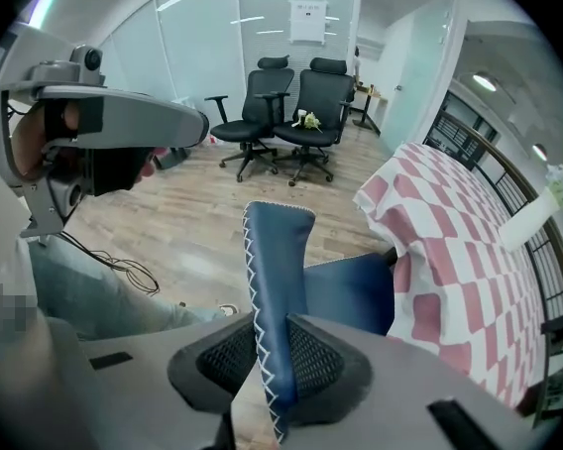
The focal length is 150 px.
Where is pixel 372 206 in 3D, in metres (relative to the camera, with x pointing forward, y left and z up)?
(0.377, -0.247, 0.053)

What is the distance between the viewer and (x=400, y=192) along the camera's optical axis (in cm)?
26.9

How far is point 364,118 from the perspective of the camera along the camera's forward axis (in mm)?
2765

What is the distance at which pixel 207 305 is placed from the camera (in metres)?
0.771

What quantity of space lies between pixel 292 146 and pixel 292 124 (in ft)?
2.139

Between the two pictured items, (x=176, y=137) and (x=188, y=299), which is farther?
(x=188, y=299)

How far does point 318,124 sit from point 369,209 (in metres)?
1.227

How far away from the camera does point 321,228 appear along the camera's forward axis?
112.7cm

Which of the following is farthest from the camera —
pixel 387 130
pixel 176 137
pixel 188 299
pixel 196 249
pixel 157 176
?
pixel 387 130

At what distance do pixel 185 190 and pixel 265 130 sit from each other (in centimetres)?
97.6

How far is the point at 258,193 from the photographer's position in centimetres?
134.2

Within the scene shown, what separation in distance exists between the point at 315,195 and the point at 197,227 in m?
1.048

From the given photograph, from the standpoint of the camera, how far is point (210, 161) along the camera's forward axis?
170.4cm

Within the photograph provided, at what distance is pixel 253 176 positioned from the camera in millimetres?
1493

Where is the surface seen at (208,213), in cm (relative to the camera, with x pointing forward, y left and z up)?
(119.5, 61.7, 10.4)

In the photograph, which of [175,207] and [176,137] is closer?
[176,137]

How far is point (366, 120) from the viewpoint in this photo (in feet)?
9.736

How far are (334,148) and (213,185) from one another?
5.481 feet

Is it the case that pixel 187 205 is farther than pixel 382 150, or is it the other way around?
pixel 382 150

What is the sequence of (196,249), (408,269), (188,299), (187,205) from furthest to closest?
(187,205) → (196,249) → (188,299) → (408,269)

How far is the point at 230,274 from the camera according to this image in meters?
0.899

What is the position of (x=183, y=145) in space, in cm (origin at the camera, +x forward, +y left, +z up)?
(8.5, 6.5, 5.6)

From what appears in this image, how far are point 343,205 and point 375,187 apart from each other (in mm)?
949
